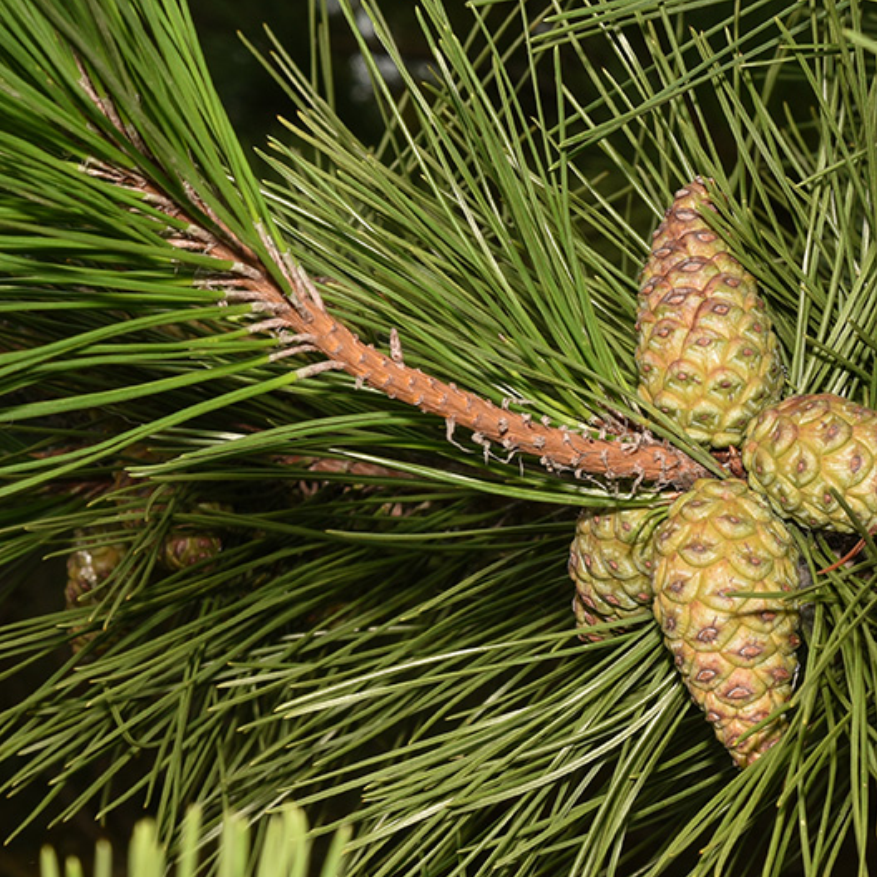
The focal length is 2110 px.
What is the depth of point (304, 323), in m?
0.53
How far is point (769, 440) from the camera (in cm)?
54.0
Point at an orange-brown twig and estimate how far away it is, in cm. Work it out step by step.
Position in the image: (389, 369)
Opposite edges: (90, 170), (688, 484)
Span in pixels = √((688 - 90)² + (484 - 170)²) = 675 px
Actual span ≈ 17.1 cm
Depth = focal length · actual span / span in pixels = 2110 · 17.1 / 675 = 53.5 cm
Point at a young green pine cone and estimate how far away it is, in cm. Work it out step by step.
Position in the image: (731, 612)
Opposite edges: (711, 479), (751, 761)
Span in pixels = √((751 - 711)² + (761 - 479)²) = 285 px
Actual span ≈ 7.3 cm
Depth = focal length · actual span / span in pixels = 2110 · 7.3 / 285 = 54.0 cm
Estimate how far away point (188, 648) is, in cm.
63.9
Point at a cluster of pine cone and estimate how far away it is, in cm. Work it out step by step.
Position in the image: (738, 520)
Opposite edges: (698, 181), (753, 759)
Span in pixels = √((753 - 698)² + (759 - 181)²) = 581 px
Actual span ≈ 14.9 cm
Depth = focal length · actual span / span in pixels = 2110 · 14.9 / 581 = 54.1 cm
